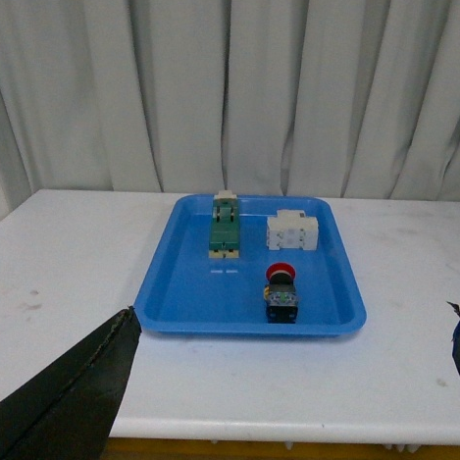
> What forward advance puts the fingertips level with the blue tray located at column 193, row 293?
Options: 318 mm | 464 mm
318 mm
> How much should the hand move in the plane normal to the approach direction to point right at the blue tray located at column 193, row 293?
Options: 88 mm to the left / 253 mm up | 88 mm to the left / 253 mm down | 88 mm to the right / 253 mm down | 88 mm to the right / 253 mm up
88 mm to the left / 253 mm down
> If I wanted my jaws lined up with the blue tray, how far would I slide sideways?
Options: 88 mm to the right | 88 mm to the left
88 mm to the left
